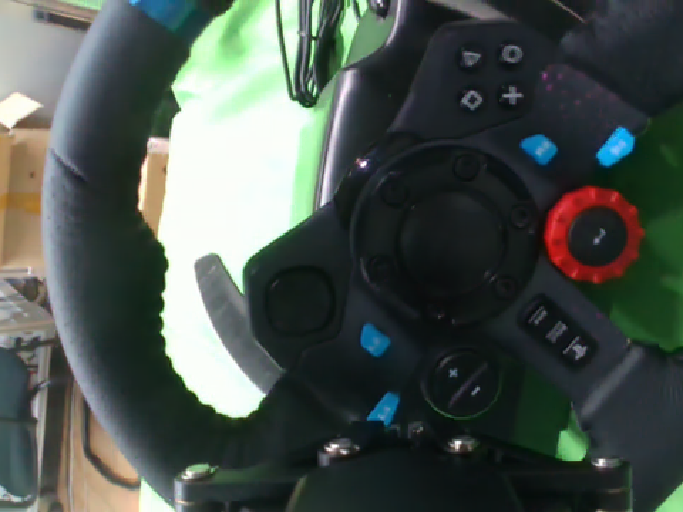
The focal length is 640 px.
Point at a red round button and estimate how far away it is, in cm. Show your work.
Position in the image: (594, 229)
Edges: (557, 202), (628, 266)
Span in pixels = sqrt((628 - 557)^2 + (266 - 202)^2) = 96 px
Physical span: about 3.7 cm
Depth = focal length * physical span / span in pixels = 640 * 3.7 / 96 = 24.7 cm
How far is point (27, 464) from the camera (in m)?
2.129
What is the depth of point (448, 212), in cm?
23.7
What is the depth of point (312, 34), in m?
0.496
